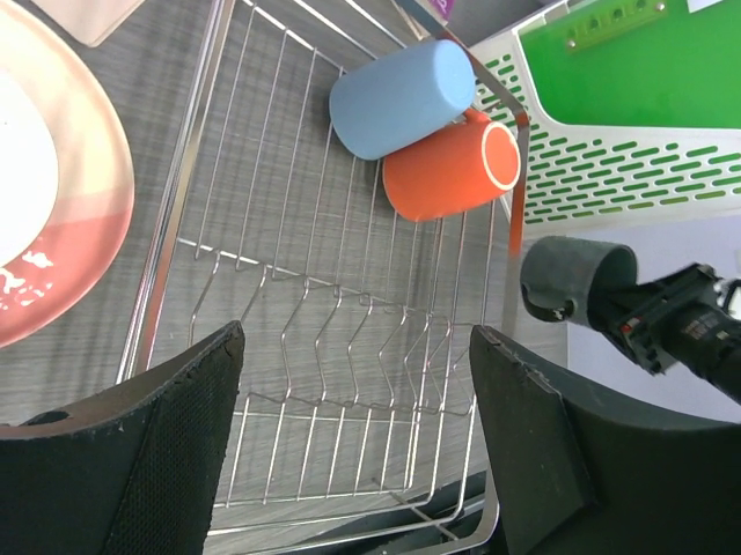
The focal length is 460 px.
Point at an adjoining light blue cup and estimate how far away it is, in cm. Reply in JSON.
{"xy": [402, 97], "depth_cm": 33.9}
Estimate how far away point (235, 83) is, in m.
0.35
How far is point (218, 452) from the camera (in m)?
0.12
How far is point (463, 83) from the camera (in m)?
0.34
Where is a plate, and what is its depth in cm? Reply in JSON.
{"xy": [73, 251], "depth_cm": 27.0}
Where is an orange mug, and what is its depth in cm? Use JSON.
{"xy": [461, 167], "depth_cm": 36.8}
